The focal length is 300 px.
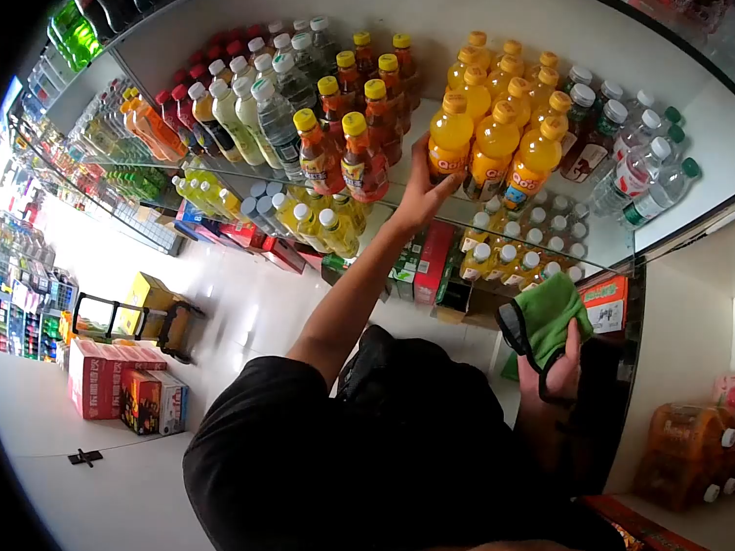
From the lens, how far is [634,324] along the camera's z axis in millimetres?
407

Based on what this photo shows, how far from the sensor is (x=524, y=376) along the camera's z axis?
385 millimetres

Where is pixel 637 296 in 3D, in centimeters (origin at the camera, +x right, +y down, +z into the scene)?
(53.4, 4.5, 41.8)

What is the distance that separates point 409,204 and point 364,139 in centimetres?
11.8

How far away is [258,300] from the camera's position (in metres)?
1.80

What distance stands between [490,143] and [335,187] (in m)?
0.28

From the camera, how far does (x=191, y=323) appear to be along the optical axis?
1.89 meters

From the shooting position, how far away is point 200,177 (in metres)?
0.95

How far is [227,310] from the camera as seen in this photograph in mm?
1908

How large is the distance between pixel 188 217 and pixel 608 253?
168.5 centimetres

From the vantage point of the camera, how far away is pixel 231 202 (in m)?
0.94

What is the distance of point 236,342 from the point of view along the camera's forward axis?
68.40 inches

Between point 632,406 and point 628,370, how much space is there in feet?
0.25

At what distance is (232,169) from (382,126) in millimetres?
434

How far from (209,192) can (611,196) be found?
1.12 metres

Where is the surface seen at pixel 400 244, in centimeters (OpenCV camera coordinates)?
(4.9, -4.7, 45.2)

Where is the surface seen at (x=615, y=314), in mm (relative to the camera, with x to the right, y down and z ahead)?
(541, 91, 491)

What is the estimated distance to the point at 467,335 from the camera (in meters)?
1.56
